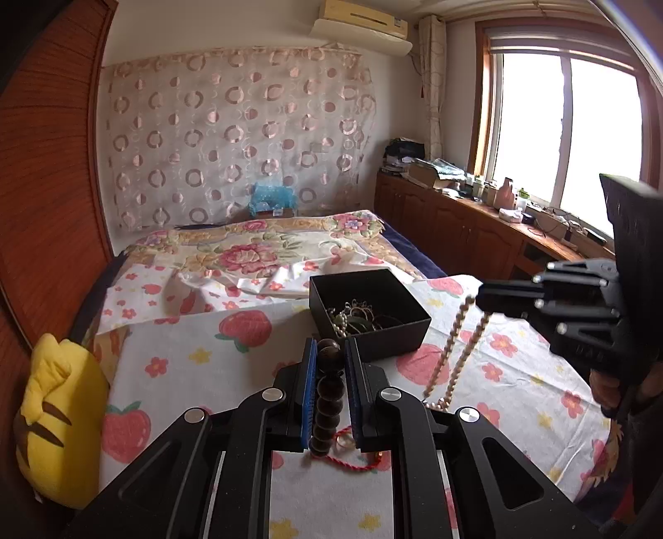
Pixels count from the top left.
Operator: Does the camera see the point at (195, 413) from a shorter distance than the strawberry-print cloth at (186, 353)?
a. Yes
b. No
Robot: a
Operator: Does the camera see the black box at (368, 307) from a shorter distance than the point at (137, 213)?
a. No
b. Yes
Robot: b
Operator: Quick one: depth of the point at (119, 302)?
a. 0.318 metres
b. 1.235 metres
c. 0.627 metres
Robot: c
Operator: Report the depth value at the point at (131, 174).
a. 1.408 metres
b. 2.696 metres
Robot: a
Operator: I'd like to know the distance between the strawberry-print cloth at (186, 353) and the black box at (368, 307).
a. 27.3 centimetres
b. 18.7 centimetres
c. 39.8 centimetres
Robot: a
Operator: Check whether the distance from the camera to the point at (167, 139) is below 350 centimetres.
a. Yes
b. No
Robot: a
